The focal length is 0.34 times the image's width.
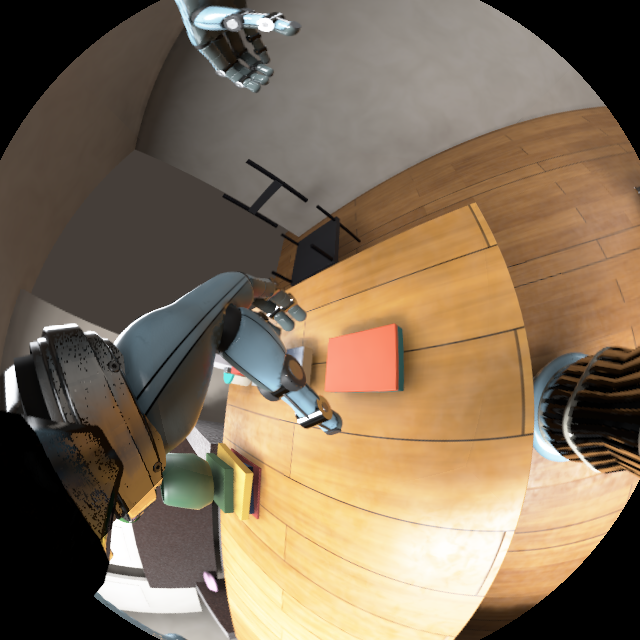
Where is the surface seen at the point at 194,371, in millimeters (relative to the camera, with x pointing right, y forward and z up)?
(-41, 61, -17)

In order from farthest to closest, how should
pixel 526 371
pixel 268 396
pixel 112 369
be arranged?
pixel 526 371 > pixel 268 396 > pixel 112 369

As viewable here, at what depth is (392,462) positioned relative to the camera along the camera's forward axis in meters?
0.269

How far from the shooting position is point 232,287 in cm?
11.5

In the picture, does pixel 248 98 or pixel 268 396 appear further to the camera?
pixel 248 98

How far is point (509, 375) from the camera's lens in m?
0.194

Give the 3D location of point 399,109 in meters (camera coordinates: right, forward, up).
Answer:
(0.730, 1.203, 1.934)

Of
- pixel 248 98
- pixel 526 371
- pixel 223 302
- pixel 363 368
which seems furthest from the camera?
pixel 248 98

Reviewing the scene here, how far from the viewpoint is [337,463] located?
0.338 meters

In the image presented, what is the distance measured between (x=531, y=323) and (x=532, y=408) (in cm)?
106.8

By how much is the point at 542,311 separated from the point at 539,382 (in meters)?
0.463

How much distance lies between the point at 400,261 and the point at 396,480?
386 millimetres

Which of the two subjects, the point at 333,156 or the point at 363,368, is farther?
the point at 333,156

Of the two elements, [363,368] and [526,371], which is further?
[363,368]

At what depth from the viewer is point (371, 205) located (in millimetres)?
2068

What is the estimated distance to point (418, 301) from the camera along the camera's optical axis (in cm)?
33.6

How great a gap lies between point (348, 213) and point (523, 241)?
1.912 metres

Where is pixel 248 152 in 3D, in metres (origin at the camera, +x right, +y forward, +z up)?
(-0.784, 1.773, 1.837)

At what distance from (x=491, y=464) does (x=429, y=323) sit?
23.2cm

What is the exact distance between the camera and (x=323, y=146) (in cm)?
171.8

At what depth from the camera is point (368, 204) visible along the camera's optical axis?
211.2 centimetres

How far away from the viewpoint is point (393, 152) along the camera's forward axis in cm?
167.3

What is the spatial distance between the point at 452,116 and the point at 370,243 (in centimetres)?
165.1
